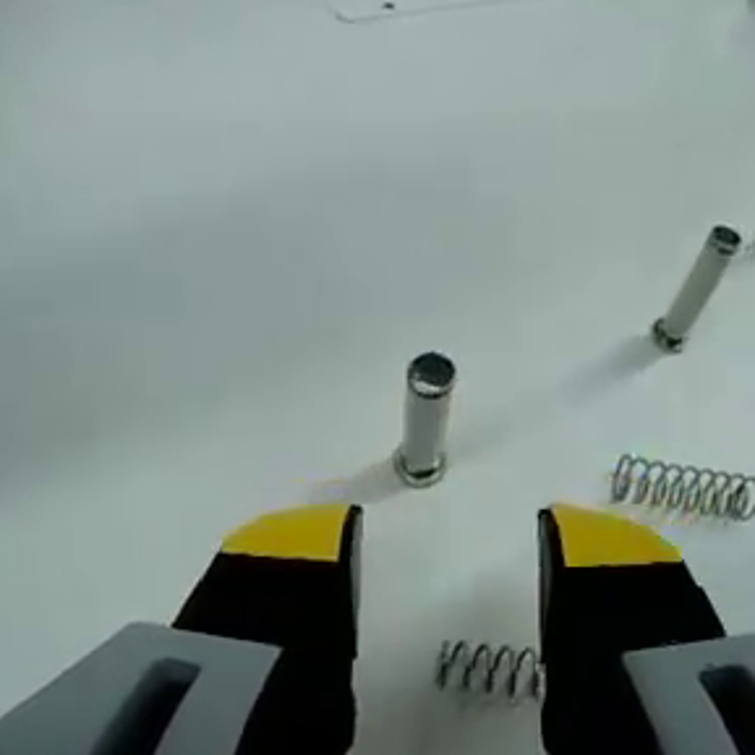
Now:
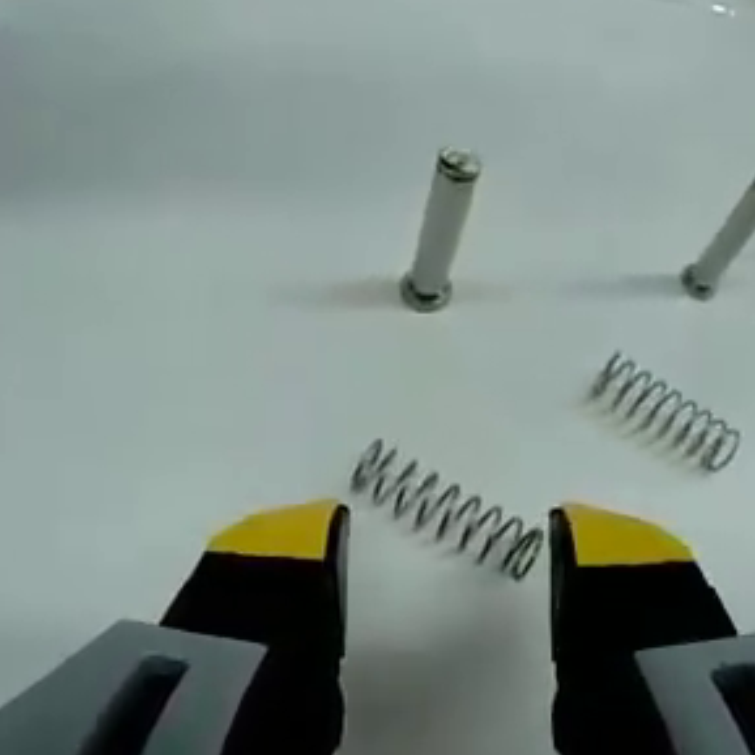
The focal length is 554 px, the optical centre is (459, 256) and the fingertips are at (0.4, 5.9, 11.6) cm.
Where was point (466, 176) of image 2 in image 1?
[440, 391]
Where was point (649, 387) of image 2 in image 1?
[662, 474]
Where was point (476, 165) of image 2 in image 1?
[447, 372]
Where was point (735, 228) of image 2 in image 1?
[698, 283]
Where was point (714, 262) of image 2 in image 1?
[683, 316]
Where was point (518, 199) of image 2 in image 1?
[469, 317]
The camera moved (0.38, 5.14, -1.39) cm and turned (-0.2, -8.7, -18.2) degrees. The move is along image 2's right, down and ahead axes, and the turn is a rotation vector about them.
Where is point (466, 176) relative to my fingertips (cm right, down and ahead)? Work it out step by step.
Same point in image 1: (440, 391)
Lens distortion: small
Without the rotation = (440, 391) rotated by (0.2, 8.7, 18.2) degrees = (482, 390)
Disparity in y = 390 - 176 = 214 px
Pixels from centre = 390 - 256 = 134 px
Depth = (focal length * move down - pixels from centre * move ahead) / disparity = (554 * 5.14 - 134 * (-1.39)) / 214 = (2847.56 - (-186.26)) / 214 = 3033.82 / 214 = 14.2 cm
Right of the camera = (x - centre x) * depth / focal length = (466 - 459) * 14.2 / 554 = 0.2 cm
Down from the camera = (y - centre y) * depth / focal length = (176 - 256) * 14.2 / 554 = -2.1 cm
From the fingertips = (right, down, depth) - fingertips = (0.2, -2.1, 14.2) - (0.4, 5.9, 11.6) = (-0.2, -8.0, 2.6) cm
Between the fingers? no
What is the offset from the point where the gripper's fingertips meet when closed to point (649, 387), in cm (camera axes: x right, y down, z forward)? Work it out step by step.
Same point in image 1: (662, 474)
Lens distortion: too large to triangulate
Depth ≈ 17.2 cm
Right of the camera ≈ 6.3 cm
Down from the camera ≈ 4.3 cm
From the fingertips = (right, down, depth) - fingertips = (6.3, 4.3, 17.2) - (0.4, 5.9, 11.6) = (5.9, -1.6, 5.6) cm
Between the fingers? no
